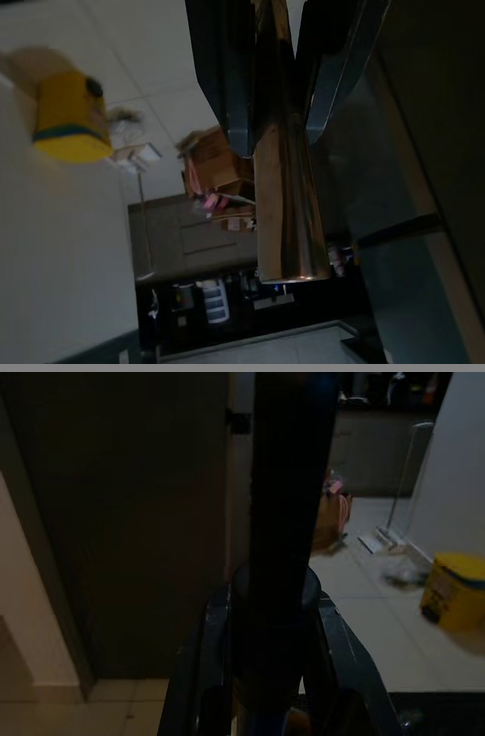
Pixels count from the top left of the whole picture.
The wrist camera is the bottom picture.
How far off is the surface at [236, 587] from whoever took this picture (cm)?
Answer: About 7.5 centimeters.
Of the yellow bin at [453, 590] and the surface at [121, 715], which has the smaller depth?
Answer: The surface at [121, 715] is closest.
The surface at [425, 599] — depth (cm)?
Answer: About 124.2 centimeters from the camera.
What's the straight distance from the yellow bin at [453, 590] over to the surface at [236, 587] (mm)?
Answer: It comes to 1277 millimeters.
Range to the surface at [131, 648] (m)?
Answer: Its depth is about 0.837 meters.
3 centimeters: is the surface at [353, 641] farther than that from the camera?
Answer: yes
